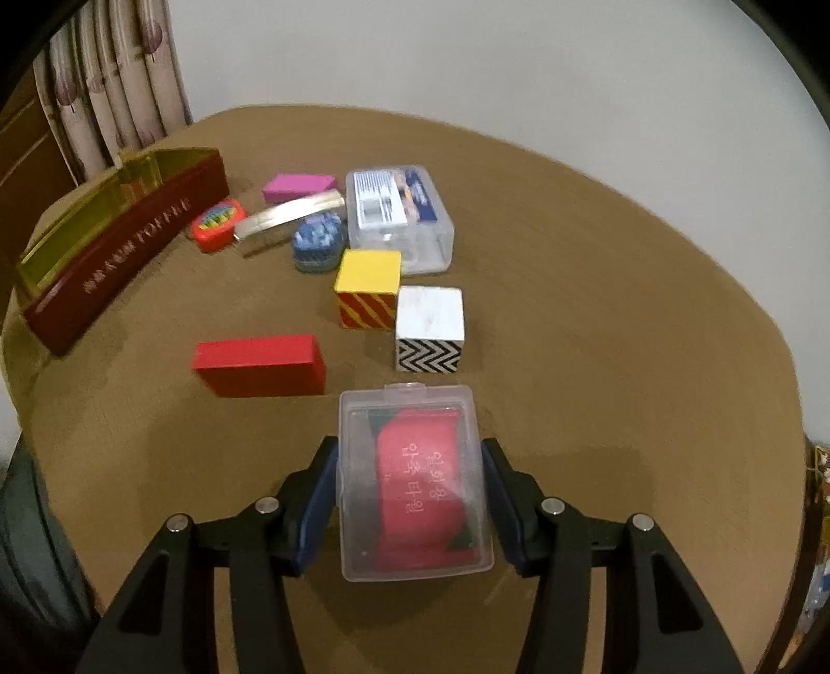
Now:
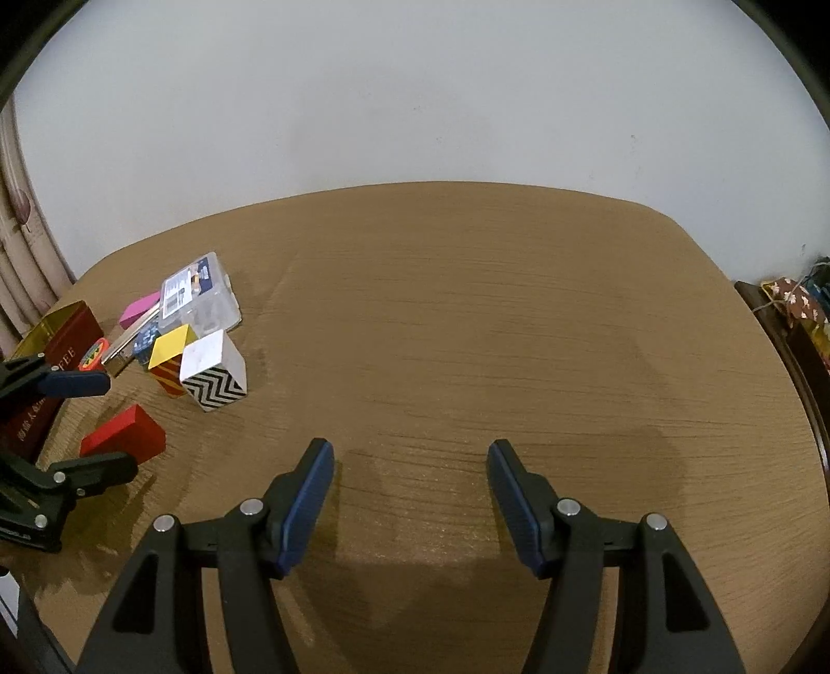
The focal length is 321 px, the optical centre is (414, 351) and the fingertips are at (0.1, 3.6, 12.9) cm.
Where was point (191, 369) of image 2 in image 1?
[417, 329]
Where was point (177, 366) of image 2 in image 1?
[384, 308]
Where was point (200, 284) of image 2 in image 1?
[416, 207]
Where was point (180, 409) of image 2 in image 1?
[352, 348]
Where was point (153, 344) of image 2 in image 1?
[338, 255]
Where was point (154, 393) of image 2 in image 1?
[314, 310]
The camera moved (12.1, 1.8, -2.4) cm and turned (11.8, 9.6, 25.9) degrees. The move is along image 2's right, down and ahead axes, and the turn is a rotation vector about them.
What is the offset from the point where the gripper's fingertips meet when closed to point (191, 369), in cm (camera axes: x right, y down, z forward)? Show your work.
In image 1: (417, 329)
Lens distortion: too large to triangulate
Depth by eye ~ 16.3 cm
Right of the camera ~ -13.7 cm
Down from the camera ~ 1.1 cm
From the fingertips = (right, down, depth) - fingertips = (-13.7, 1.1, 16.3) - (0.1, 3.6, 12.9) = (-13.8, -2.5, 3.4) cm
Between the fingers? no
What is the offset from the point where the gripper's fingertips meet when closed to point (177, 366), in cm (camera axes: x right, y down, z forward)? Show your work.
In image 1: (384, 308)
Lens distortion: too large to triangulate
Depth by eye ~ 18.1 cm
Right of the camera ~ -16.7 cm
Down from the camera ~ 1.0 cm
From the fingertips = (right, down, depth) - fingertips = (-16.7, 1.0, 18.1) - (0.1, 3.6, 12.9) = (-16.8, -2.6, 5.2) cm
Between the fingers? no
